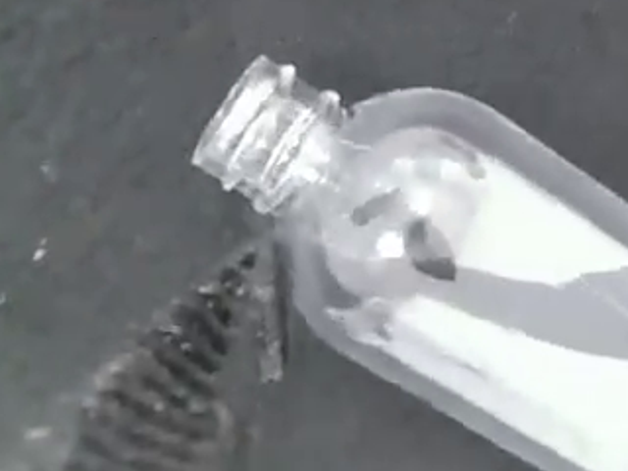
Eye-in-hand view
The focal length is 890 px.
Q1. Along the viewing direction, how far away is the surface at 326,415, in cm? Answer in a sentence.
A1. From the viewpoint of this photo, the surface at 326,415 is 16.1 cm away.

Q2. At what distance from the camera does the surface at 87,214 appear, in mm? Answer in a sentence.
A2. The distance from the camera to the surface at 87,214 is 149 mm.

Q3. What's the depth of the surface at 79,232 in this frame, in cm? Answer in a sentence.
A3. The z-distance from the camera to the surface at 79,232 is 15.0 cm.

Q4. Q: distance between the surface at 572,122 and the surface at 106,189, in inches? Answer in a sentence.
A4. A string stretched from the surface at 572,122 to the surface at 106,189 would measure 3.1 in.

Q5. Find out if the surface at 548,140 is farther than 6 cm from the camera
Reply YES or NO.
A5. YES

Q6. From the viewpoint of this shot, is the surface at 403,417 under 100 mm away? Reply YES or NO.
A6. NO

